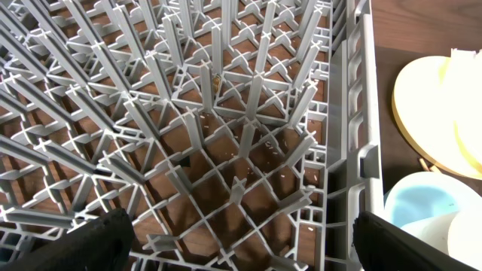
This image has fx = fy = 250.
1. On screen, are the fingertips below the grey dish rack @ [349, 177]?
yes
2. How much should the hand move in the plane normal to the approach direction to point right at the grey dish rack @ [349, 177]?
3.9 in to the right / 2.5 in down
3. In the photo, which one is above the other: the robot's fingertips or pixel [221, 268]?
the robot's fingertips
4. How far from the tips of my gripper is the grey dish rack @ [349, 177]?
6.6 in
